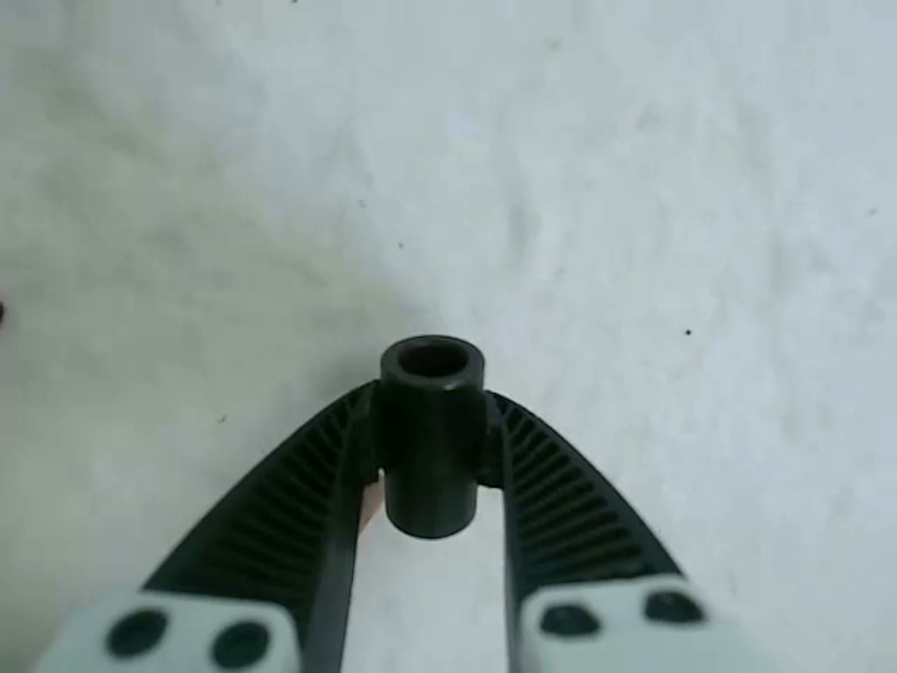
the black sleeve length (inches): 1.6
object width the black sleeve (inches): 0.8
